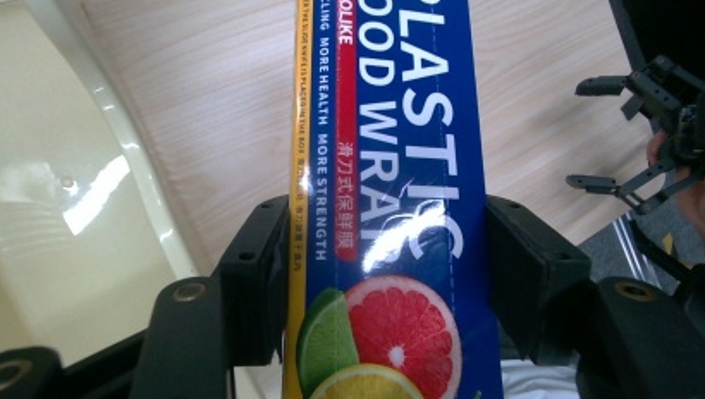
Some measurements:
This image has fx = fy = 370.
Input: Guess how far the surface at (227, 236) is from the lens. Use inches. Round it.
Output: 13 inches
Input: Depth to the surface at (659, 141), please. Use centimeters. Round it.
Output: 35 centimeters
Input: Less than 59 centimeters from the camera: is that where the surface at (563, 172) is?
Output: yes
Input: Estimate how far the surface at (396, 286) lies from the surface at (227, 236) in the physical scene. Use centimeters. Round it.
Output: 28 centimeters
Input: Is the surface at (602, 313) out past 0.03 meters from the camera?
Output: yes
